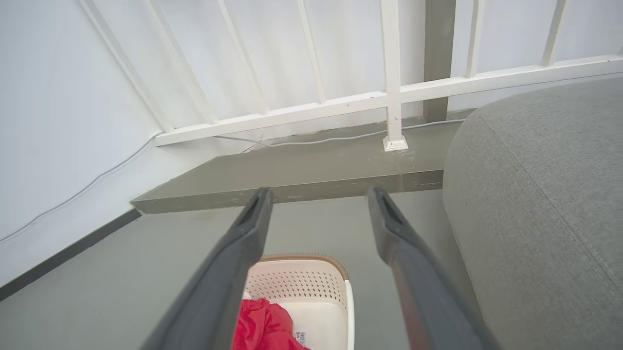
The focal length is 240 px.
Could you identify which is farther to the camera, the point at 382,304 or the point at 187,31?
the point at 187,31

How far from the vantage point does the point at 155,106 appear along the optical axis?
2.665 ft

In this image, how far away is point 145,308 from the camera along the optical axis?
2.041ft

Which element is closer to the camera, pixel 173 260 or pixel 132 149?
pixel 173 260

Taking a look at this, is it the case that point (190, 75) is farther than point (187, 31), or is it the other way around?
point (187, 31)

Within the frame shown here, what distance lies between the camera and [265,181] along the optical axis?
810 mm

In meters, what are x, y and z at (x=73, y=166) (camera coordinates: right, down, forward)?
(-0.810, -0.030, 0.786)

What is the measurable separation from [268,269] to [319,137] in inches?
24.48

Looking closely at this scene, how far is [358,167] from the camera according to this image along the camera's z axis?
0.74 metres

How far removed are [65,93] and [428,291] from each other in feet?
3.45

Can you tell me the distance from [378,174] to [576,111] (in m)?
0.44

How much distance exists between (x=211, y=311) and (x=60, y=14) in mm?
1013

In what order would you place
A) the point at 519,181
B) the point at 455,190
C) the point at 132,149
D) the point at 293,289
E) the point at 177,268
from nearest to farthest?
the point at 519,181 < the point at 455,190 < the point at 293,289 < the point at 177,268 < the point at 132,149

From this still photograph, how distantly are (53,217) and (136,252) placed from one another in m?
0.34

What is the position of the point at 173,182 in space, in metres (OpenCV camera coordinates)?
(-0.566, 0.029, 0.978)

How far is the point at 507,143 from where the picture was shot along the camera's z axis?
310 millimetres

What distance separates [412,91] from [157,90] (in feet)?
2.76

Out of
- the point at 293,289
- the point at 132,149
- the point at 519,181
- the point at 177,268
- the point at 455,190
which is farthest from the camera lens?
the point at 132,149

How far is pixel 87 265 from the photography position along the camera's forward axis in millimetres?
815

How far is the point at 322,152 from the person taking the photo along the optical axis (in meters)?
0.87

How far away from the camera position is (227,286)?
0.07 metres

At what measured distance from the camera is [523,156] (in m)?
0.28

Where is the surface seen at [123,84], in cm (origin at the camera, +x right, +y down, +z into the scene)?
(-62.1, -30.3, 77.4)
